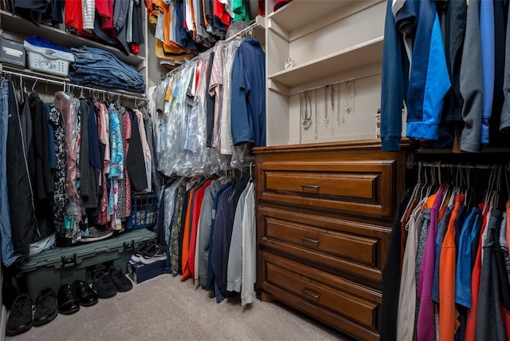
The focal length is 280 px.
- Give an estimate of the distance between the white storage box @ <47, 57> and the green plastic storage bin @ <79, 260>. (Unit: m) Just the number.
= 1.42
